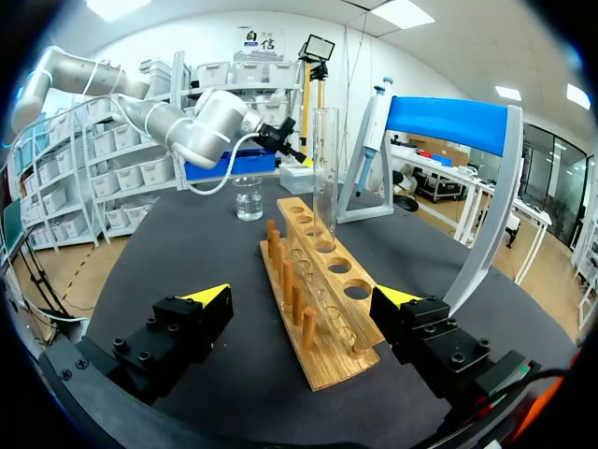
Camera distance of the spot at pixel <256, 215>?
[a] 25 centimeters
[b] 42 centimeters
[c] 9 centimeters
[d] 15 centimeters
b
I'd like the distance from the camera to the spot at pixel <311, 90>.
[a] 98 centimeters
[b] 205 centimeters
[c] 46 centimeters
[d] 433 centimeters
b
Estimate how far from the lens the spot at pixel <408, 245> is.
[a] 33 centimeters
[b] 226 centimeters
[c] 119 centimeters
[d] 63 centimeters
a
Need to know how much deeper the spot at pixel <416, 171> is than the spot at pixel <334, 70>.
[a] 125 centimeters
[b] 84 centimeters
b
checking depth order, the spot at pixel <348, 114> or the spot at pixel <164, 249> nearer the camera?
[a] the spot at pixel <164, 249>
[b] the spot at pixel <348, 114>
a
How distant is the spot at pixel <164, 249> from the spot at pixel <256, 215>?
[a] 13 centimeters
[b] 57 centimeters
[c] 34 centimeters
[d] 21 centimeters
d
